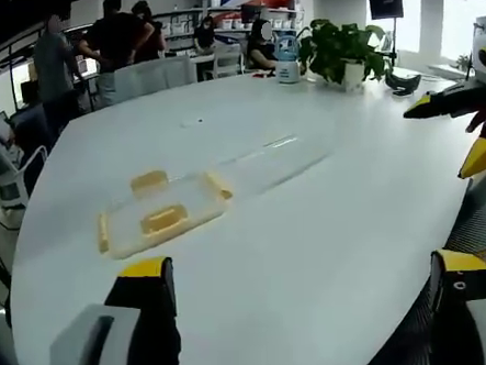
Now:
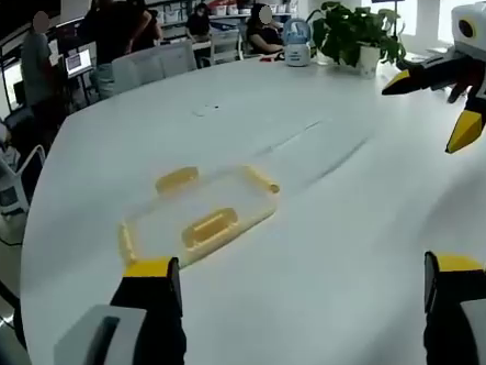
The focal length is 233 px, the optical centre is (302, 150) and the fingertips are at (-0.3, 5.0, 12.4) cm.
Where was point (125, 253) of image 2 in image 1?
[100, 236]
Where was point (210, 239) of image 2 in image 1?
[164, 229]
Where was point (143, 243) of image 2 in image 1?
[115, 230]
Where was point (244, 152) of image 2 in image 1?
[211, 161]
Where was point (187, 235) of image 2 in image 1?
[144, 224]
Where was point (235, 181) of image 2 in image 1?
[196, 186]
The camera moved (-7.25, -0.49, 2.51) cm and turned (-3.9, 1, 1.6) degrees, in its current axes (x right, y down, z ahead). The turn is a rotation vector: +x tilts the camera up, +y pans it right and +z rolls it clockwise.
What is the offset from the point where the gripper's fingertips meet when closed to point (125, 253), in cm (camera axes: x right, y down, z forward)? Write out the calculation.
Same point in image 1: (100, 236)
Lens distortion: too large to triangulate
Estimated depth ≈ 17.2 cm
Right of the camera ≈ -18.4 cm
Down from the camera ≈ 10.7 cm
From the fingertips = (right, down, depth) − fingertips = (-18.4, 10.7, 17.2) − (-0.3, 5.0, 12.4) = (-18.1, 5.7, 4.8) cm
Between the fingers? no
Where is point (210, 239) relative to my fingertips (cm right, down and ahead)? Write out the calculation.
Same point in image 1: (164, 229)
Lens distortion: too large to triangulate
Estimated depth ≈ 19.7 cm
Right of the camera ≈ -8.7 cm
Down from the camera ≈ 8.4 cm
From the fingertips = (right, down, depth) − fingertips = (-8.7, 8.4, 19.7) − (-0.3, 5.0, 12.4) = (-8.4, 3.4, 7.3) cm
Between the fingers? no
